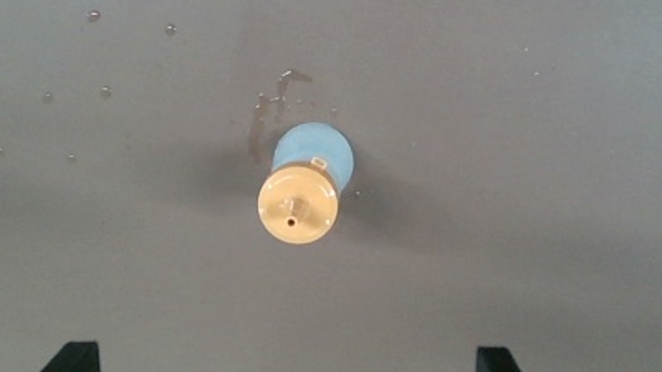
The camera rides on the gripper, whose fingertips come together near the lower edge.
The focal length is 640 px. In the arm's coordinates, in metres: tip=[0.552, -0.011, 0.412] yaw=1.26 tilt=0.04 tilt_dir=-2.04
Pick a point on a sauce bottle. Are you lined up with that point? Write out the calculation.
Sauce bottle: pixel (303, 192)
Spot straight below the gripper: (336, 148)
Offset right in the picture ≈ -0.018 m
Offset up in the picture ≈ -0.011 m
Picture right, in the arm's axes = (cos(yaw), sin(yaw)) = (cos(1.26), sin(1.26)) = (0.306, 0.952)
Picture up, in the arm's axes = (-sin(yaw), cos(yaw)) = (-0.952, 0.306)
Move = offset right * picture right + offset up * picture up = -0.018 * (0.306, 0.952) + (-0.011) * (-0.952, 0.306) = (0.005, -0.021) m
New position = tip + move = (0.552, -0.011) + (0.005, -0.021) = (0.557, -0.032) m
Distance to move = sqrt(0.005^2 + (-0.021)^2) = 0.022 m
Lined up (within 0.02 m)? 0.022 >= 0.02, so no
